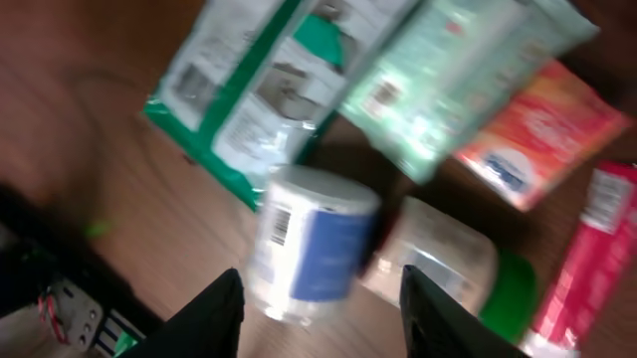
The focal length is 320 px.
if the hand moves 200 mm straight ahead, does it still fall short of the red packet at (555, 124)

No

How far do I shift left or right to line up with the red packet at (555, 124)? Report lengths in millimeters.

Right by 132 mm

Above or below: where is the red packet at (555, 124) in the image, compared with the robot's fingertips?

Above

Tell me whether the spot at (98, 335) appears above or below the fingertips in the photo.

Below

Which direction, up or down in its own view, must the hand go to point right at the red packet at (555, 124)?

Up

